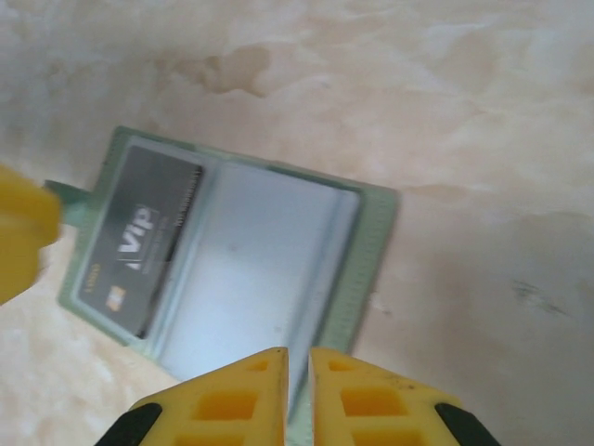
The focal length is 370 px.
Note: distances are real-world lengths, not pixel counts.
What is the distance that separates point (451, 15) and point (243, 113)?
0.097 m

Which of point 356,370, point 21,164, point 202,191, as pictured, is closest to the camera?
point 356,370

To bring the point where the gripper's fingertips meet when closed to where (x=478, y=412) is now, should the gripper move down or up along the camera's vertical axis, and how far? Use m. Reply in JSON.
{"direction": "down", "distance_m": 0.026}

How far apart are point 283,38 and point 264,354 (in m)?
0.148

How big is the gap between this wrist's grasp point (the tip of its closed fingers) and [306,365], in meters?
0.049

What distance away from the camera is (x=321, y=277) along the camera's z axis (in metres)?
0.141

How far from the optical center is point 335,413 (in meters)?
0.061

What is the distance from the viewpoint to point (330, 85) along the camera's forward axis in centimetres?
15.9

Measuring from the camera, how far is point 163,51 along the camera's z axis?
20.3cm

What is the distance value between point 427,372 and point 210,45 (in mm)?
183

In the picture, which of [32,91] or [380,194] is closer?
[380,194]

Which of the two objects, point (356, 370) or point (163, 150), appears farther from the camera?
point (163, 150)

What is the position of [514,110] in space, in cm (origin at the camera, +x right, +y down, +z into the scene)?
(7.7, -4.2, 12.9)

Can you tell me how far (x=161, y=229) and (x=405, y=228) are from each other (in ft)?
0.366

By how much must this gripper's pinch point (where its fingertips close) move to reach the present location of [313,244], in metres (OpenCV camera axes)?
(0.006, -0.028, 0.049)

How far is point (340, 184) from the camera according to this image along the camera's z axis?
0.150 m

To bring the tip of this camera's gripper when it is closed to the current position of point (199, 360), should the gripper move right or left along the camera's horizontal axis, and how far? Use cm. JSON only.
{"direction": "left", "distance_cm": 4.2}

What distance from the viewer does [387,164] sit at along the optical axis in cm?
14.4

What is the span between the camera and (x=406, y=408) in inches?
2.46

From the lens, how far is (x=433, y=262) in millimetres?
131

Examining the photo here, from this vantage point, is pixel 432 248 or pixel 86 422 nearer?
pixel 432 248

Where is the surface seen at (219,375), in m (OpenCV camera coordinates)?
(-0.016, 0.030, 0.074)

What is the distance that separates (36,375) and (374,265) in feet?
0.652

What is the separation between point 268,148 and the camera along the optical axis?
0.546ft

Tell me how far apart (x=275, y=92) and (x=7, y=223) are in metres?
0.120

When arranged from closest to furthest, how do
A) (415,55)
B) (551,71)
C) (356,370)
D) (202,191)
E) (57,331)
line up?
1. (356,370)
2. (551,71)
3. (415,55)
4. (202,191)
5. (57,331)

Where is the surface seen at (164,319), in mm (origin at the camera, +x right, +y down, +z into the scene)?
(-60, 42, 165)
